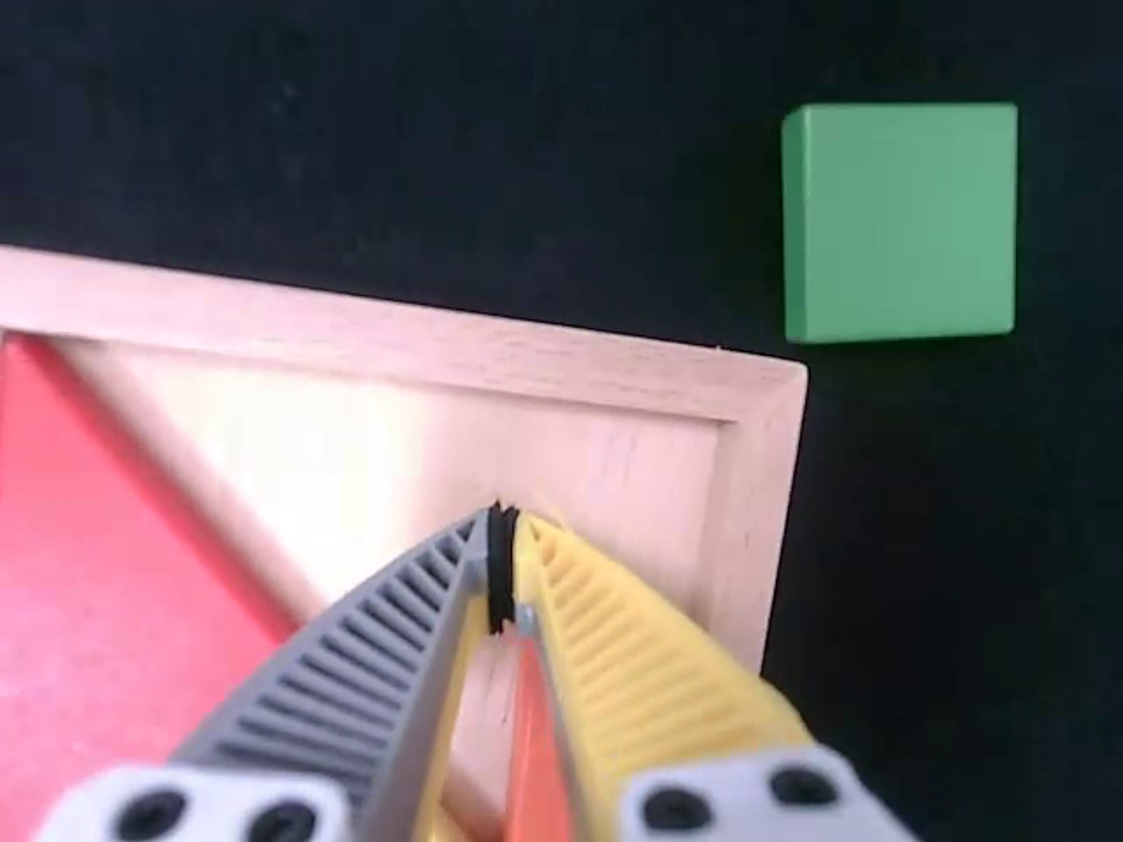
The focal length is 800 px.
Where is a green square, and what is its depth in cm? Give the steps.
Position in the image: (899, 218)
Endpoints: (900, 104), (900, 339)
Span in pixels = 339 − 104 = 235 px
True span ≈ 3.6 cm
Distance = focal length × true span ÷ span in pixels = 800 × 3.6 ÷ 235 = 12.3 cm
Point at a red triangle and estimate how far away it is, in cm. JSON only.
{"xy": [106, 581], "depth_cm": 12.4}
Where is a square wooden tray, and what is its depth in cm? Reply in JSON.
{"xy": [758, 509], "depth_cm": 13.5}
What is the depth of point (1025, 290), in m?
0.134
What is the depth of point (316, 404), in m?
0.128
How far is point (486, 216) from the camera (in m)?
0.121
